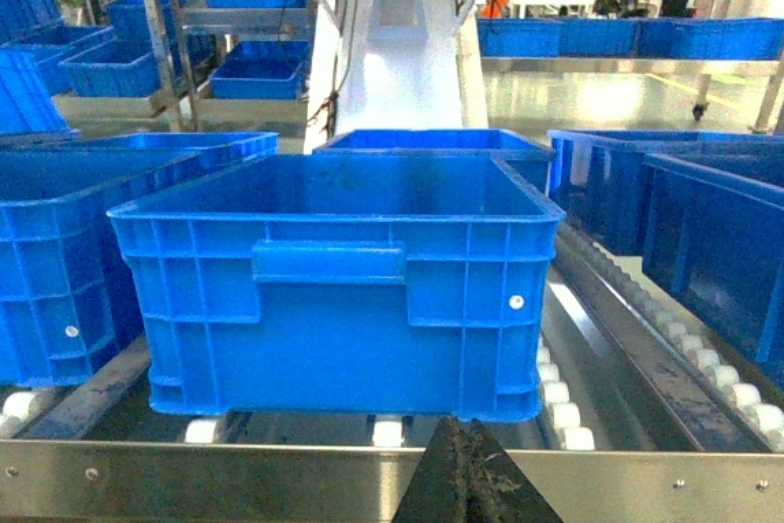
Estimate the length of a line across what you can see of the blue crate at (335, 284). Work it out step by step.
Physical span ≈ 29.2 cm
Edge pixels: (135, 280), (542, 289)
Span in pixels = √((542 - 135)² + (289 - 280)²) = 407 px
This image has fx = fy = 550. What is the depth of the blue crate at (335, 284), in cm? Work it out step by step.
Depth = focal length × physical span / span in pixels = 550 × 29.2 / 407 = 39.5 cm
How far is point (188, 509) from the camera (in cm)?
38.7
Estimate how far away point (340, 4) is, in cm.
130.0
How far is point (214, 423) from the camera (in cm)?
43.5
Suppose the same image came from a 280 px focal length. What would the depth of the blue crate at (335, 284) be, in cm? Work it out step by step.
Depth = focal length × physical span / span in pixels = 280 × 29.2 / 407 = 20.1 cm
